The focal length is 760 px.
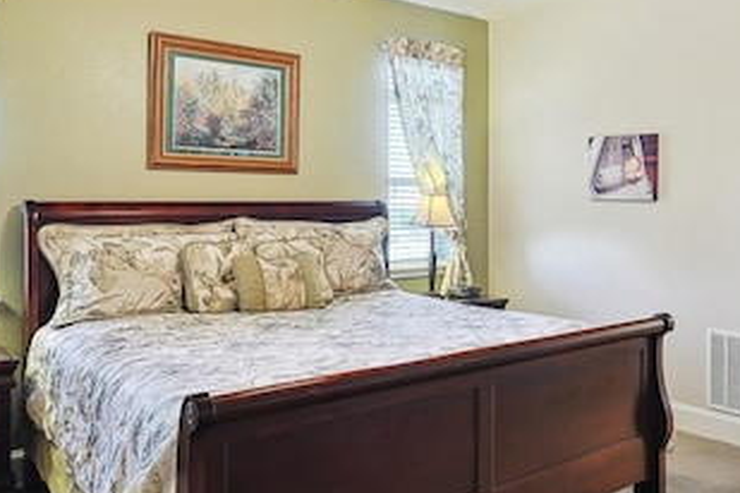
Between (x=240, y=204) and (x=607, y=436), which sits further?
(x=240, y=204)

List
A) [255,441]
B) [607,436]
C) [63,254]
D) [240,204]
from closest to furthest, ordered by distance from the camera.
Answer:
1. [255,441]
2. [607,436]
3. [63,254]
4. [240,204]

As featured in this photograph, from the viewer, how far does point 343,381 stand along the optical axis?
222 centimetres

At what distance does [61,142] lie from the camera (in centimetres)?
388

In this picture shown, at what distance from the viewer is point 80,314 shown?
11.5 ft

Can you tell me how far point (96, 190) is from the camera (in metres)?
3.99

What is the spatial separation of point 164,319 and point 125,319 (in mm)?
167

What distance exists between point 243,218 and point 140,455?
2.14m

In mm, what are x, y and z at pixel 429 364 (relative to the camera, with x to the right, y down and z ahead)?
(197, 368, 2406)

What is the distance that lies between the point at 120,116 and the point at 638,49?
2.98 m

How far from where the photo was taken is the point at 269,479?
85.3 inches

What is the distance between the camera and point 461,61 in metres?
5.29

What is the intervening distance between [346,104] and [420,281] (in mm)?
1341

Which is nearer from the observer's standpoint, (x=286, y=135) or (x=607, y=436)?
(x=607, y=436)

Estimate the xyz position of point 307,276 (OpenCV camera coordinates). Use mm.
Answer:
(-296, 141, 3900)

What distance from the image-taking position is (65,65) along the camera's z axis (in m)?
3.85

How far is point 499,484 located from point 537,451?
0.70 ft

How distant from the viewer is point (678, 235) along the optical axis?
425 cm

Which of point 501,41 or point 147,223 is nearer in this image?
point 147,223

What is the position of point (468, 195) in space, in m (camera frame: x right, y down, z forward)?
(0.73, -0.38, 5.44)

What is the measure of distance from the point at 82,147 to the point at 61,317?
35.7 inches

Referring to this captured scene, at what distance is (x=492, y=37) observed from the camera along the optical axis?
5461 millimetres

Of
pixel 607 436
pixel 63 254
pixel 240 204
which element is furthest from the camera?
pixel 240 204
